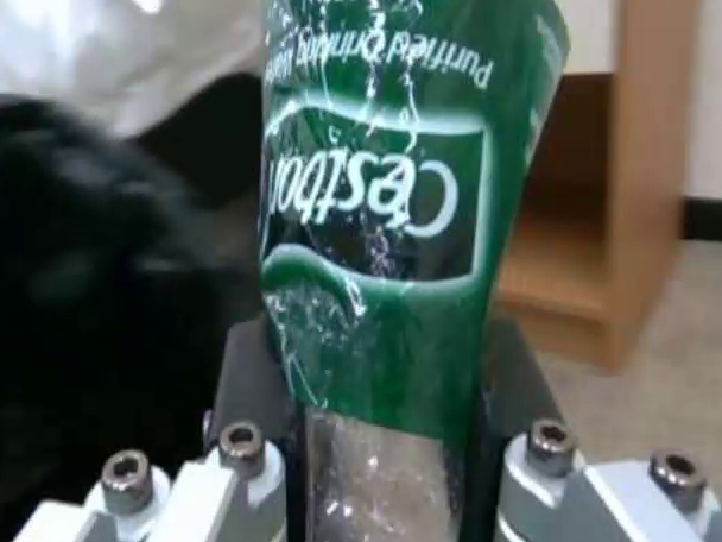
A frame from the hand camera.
Which would the camera see as farther away: point (654, 63) or point (670, 317)?
point (670, 317)
Give the depth of point (546, 279) relative to the camera. (Unit: centimetres) Leave out the unit.
78.3
camera to point (599, 440) distance pls
(Unit: centimetres) Leave out the unit.
65.3
